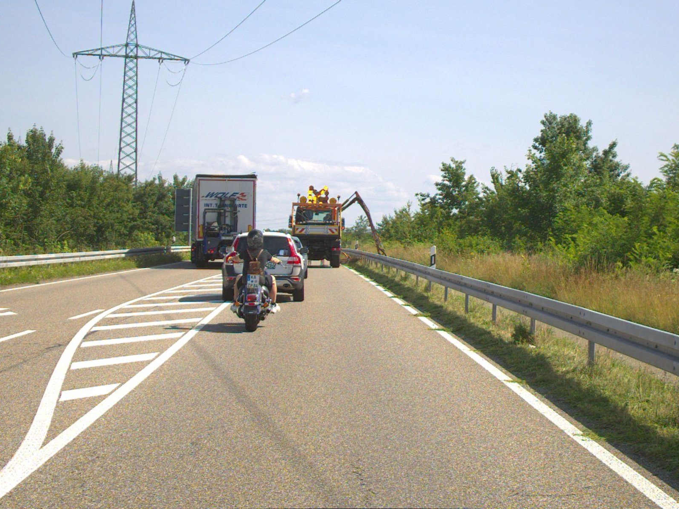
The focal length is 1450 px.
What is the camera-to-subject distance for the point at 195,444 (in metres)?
10.5

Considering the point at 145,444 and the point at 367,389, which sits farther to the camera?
the point at 367,389

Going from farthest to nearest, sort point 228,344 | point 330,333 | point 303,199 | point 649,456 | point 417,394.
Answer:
point 303,199 → point 330,333 → point 228,344 → point 417,394 → point 649,456

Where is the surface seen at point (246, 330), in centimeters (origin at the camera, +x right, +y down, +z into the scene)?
(-144, 116, 2248)

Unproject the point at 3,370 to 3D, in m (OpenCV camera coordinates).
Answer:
(-3.63, 1.25, 15.74)

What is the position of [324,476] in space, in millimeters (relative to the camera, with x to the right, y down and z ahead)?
(-96, 1392, 9180)

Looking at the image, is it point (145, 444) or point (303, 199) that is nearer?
point (145, 444)

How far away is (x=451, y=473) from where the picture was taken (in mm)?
9334

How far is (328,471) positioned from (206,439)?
164cm

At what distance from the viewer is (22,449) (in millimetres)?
10144

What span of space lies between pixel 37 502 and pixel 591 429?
197 inches

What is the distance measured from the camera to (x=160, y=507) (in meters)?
8.10

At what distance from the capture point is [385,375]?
51.2 feet

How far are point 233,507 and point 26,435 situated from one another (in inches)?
128

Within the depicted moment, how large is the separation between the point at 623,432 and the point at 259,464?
127 inches

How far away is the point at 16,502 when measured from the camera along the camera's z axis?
8.28m

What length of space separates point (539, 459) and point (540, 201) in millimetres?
57124

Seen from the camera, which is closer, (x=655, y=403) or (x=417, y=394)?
(x=655, y=403)

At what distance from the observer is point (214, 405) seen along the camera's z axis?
1293 cm

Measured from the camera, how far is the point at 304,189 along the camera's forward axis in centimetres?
6245

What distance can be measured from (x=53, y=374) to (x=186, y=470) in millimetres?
6403

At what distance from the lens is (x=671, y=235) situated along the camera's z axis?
35008 mm

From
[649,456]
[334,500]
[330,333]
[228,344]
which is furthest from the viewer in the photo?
[330,333]
